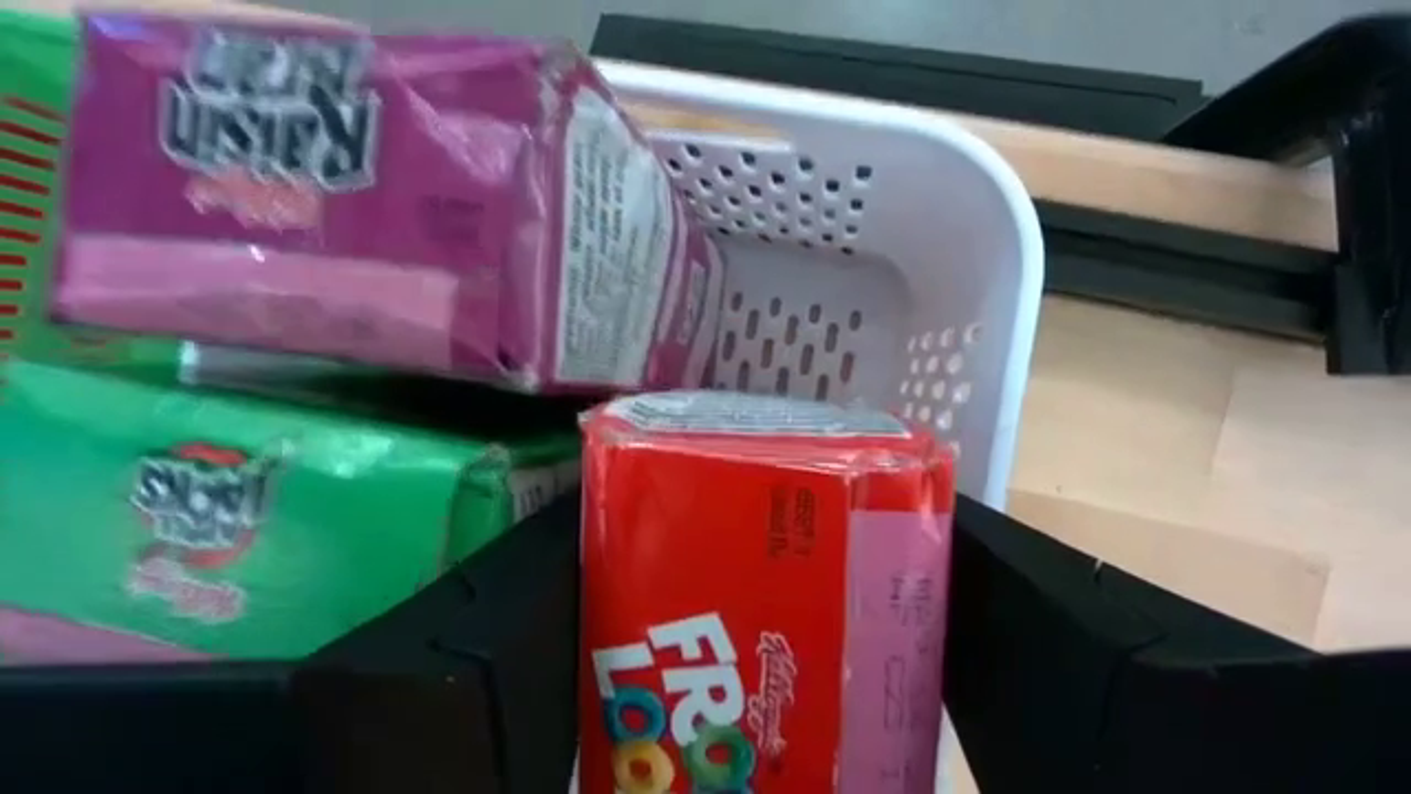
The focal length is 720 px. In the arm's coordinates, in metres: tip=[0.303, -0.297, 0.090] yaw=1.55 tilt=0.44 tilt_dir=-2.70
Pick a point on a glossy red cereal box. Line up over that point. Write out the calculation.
Glossy red cereal box: pixel (761, 585)
Spot straight below the gripper: (771, 518)
Gap right in the picture ≈ 0.003 m
Gap up in the picture ≈ -0.002 m
Picture right, in the arm's axes = (cos(yaw), sin(yaw)) = (cos(1.55), sin(1.55)) = (0.021, 1.000)
Picture up, in the arm's axes = (-sin(yaw), cos(yaw)) = (-1.000, 0.021)
Move = gap right × picture right + gap up × picture up = 0.003 × (0.021, 1.000) + (-0.002) × (-1.000, 0.021) = (0.002, 0.003) m
Target = tip + move = (0.303, -0.297) + (0.002, 0.003) = (0.305, -0.294) m
Length of the move = √(0.002² + 0.003²) = 0.004 m
Lined up already (within 0.02 m)? 0.004 < 0.02, so yes
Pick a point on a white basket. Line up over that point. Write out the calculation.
White basket: pixel (924, 243)
Spot straight below the gripper: (771, 518)
Gap right in the picture ≈ 0.028 m
Gap up in the picture ≈ 0.056 m
Picture right, in the arm's axes = (cos(yaw), sin(yaw)) = (cos(1.55), sin(1.55)) = (0.021, 1.000)
Picture up, in the arm's axes = (-sin(yaw), cos(yaw)) = (-1.000, 0.021)
Move = gap right × picture right + gap up × picture up = 0.028 × (0.021, 1.000) + 0.056 × (-1.000, 0.021) = (-0.055, 0.029) m
Target = tip + move = (0.303, -0.297) + (-0.055, 0.029) = (0.248, -0.268) m
Length of the move = √((-0.055)² + 0.029²) = 0.062 m
Lined up already (within 0.02 m)? 0.062 ≥ 0.02, so no
